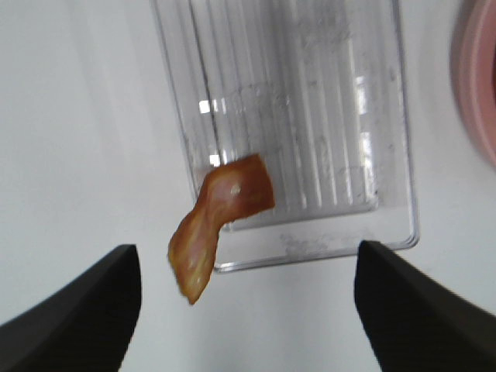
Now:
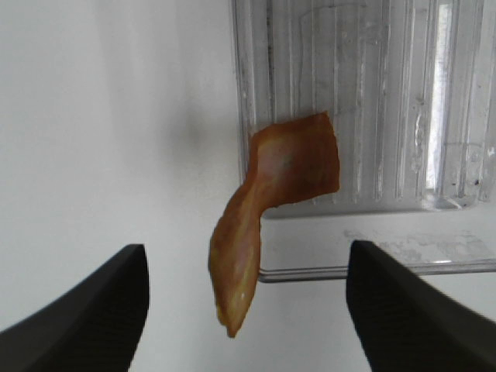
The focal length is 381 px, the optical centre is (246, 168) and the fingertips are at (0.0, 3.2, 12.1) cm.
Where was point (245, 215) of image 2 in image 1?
[196, 228]
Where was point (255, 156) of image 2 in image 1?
[205, 189]
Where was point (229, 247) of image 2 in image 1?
[182, 249]
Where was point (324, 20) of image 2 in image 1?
[247, 95]
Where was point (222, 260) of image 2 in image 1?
[178, 257]
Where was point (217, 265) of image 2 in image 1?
[174, 260]
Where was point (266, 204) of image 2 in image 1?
[223, 220]
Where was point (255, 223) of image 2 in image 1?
[207, 234]
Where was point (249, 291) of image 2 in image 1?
[204, 276]
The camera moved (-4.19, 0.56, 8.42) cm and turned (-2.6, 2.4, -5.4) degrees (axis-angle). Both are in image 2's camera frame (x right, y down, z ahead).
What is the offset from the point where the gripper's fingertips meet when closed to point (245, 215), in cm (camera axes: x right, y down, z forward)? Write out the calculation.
Match in image 1: (196, 228)
Lens distortion: small
With the camera's turn undone = (196, 228) rotated by (2.6, -2.4, 5.4) degrees = (175, 205)
Disparity in x = 175 - 245 = -70 px
Pixels from centre = 175 - 246 = -71 px
Depth = (focal length * move right - pixels from centre * move ahead) / disparity = (381 * (-4.19) - (-71) * 8.42) / (-70) = (-1596.39 - (-597.82)) / (-70) = -998.57 / (-70) = 14.3 cm
Right of the camera = (x - centre x) * depth / focal length = (245 - 246) * 14.3 / 381 = 0.0 cm
Down from the camera = (y - centre y) * depth / focal length = (215 - 168) * 14.3 / 381 = 1.8 cm
From the fingertips = (right, down, depth) - fingertips = (0.0, 1.8, 14.3) - (0.0, 3.2, 12.1) = (0.0, -1.4, 2.2) cm
Would closing now pinch that exact spot? no
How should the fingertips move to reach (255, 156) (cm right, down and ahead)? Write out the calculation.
Match in image 1: (205, 189)
Lens distortion: small
With the camera's turn undone = (205, 189) rotated by (2.6, -2.4, 5.4) degrees = (188, 167)
Disparity in x = 188 - 255 = -67 px
Pixels from centre = 188 - 246 = -58 px
Depth = (focal length * move right - pixels from centre * move ahead) / disparity = (381 * (-4.19) - (-58) * 8.42) / (-67) = (-1596.39 - (-488.36)) / (-67) = -1108.03 / (-67) = 16.5 cm
Right of the camera = (x - centre x) * depth / focal length = (255 - 246) * 16.5 / 381 = 0.4 cm
Down from the camera = (y - centre y) * depth / focal length = (156 - 168) * 16.5 / 381 = -0.5 cm
From the fingertips = (right, down, depth) - fingertips = (0.4, -0.5, 16.5) - (0.0, 3.2, 12.1) = (0.4, -3.7, 4.4) cm
Would closing now pinch that exact spot? no
